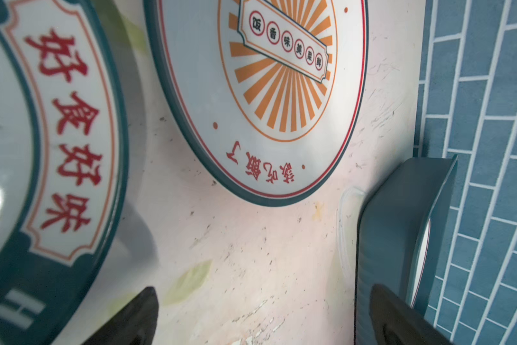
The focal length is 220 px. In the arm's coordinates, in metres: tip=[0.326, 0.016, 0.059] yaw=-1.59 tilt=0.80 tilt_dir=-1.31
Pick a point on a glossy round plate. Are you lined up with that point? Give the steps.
Glossy round plate: pixel (44, 145)
Where the gripper would land if lowered vertically: (201, 246)
Gap right in the picture ≈ -0.055 m
Gap up in the picture ≈ 0.063 m
Picture right, in the arm's axes = (cos(yaw), sin(yaw)) = (cos(-1.59), sin(-1.59)) = (-0.019, -1.000)
Picture up, in the arm's axes = (-sin(yaw), cos(yaw)) = (1.000, -0.019)
Move = gap right · picture right + gap up · picture up = -0.055 · (-0.019, -1.000) + 0.063 · (1.000, -0.019) = (0.064, 0.054) m
New position = tip + move = (0.326, 0.016) + (0.064, 0.054) = (0.390, 0.070) m
Distance to move = √(0.064² + 0.054²) = 0.084 m
Lined up (within 0.02 m)? 0.084 ≥ 0.02, so no
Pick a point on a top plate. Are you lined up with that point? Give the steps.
Top plate: pixel (261, 51)
Where the gripper would land if lowered vertically: (201, 246)
Gap right in the picture ≈ 0.045 m
Gap up in the picture ≈ 0.104 m
Picture right, in the arm's axes = (cos(yaw), sin(yaw)) = (cos(-1.59), sin(-1.59)) = (-0.019, -1.000)
Picture up, in the arm's axes = (-sin(yaw), cos(yaw)) = (1.000, -0.019)
Move = gap right · picture right + gap up · picture up = 0.045 · (-0.019, -1.000) + 0.104 · (1.000, -0.019) = (0.103, -0.047) m
New position = tip + move = (0.326, 0.016) + (0.103, -0.047) = (0.429, -0.031) m
Distance to move = √(0.103² + (-0.047)²) = 0.113 m
Lined up (within 0.02 m)? 0.113 ≥ 0.02, so no
